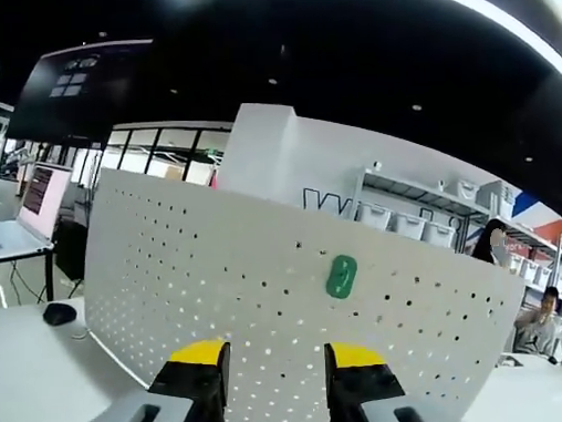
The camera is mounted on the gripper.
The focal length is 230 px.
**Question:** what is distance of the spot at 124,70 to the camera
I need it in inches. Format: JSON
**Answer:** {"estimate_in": 17.6}

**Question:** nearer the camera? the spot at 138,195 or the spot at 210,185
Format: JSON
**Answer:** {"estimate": "spot at 138,195"}

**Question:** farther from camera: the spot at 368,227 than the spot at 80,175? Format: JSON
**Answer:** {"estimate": false}

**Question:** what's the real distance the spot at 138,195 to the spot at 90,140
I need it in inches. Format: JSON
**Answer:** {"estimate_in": 13.0}

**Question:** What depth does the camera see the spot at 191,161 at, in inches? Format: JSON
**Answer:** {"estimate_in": 151.4}

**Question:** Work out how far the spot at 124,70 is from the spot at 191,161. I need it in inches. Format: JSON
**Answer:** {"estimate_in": 142.4}

